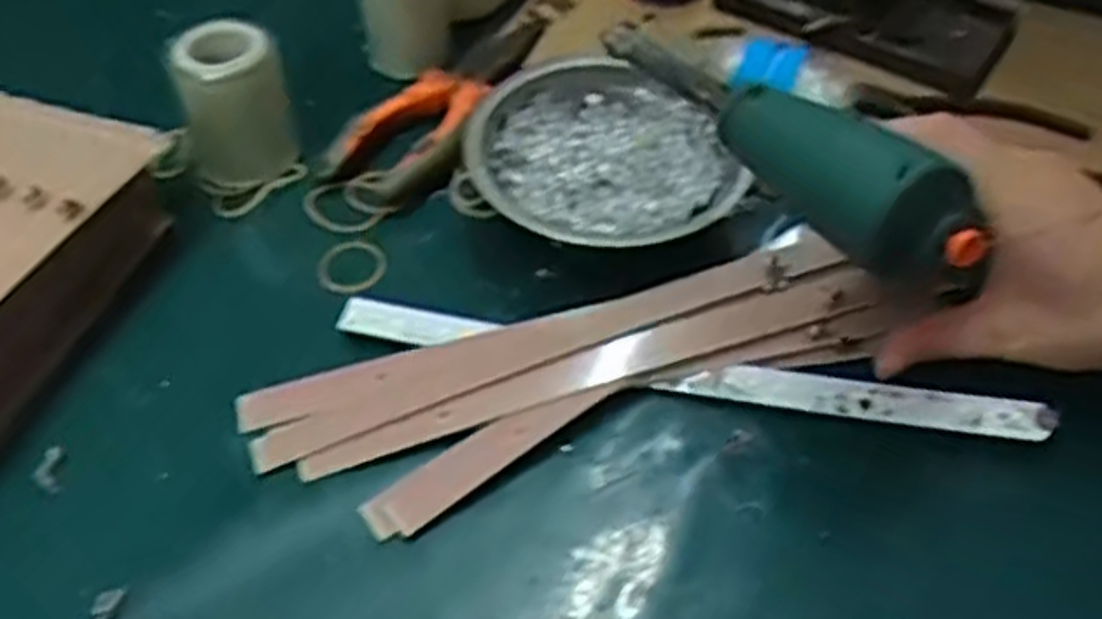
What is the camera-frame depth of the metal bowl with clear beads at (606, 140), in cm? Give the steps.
Edges: (465, 170), (749, 170)
True span across the view: about 13.3 cm
Apparent span = 749 - 465 = 284 px
Focal length: about 1080 px
Distance = focal length * true span / apparent span = 1080 * 13.3 / 284 = 50.6 cm
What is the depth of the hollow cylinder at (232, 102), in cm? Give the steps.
Edges: (213, 20), (254, 184)
True span across the view: about 8.0 cm
Apparent span = sqrt((254 - 213)^2 + (184 - 20)^2) = 169 px
Distance = focal length * true span / apparent span = 1080 * 8.0 / 169 = 51.1 cm
